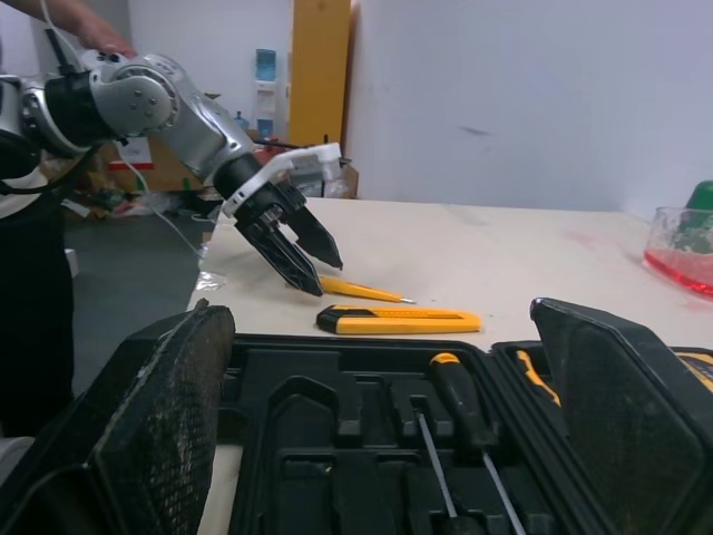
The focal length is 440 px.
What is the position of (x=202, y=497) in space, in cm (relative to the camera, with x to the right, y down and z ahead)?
(-2.7, 4.0, 7.6)

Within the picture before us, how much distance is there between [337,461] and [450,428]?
0.07 meters

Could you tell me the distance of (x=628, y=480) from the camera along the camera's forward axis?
0.217 feet

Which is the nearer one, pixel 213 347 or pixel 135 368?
pixel 135 368

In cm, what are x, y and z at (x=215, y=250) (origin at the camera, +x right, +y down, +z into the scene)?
(-15.7, -2.3, 49.6)

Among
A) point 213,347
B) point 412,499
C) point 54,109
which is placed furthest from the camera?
point 54,109

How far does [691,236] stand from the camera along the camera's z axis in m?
0.58

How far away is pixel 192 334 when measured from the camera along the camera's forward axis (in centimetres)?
7.6

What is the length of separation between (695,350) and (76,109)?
509mm

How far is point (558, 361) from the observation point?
9.0 cm

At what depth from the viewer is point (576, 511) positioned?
0.19 meters

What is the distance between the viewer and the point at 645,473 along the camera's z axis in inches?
2.46

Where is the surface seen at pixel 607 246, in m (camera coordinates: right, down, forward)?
(0.376, -0.035, 0.645)

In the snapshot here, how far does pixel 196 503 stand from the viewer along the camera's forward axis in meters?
0.07

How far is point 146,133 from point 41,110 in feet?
0.24

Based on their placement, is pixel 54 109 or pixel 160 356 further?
pixel 54 109

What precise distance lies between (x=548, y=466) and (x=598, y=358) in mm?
163

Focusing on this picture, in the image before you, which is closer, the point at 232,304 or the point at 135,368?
the point at 135,368

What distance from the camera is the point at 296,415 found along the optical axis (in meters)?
0.25

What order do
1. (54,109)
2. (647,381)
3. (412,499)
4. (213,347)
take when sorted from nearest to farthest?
(647,381) < (213,347) < (412,499) < (54,109)

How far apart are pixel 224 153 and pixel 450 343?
243 millimetres

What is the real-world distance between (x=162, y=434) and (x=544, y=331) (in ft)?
0.26

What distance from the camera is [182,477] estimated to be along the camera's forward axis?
0.07 metres
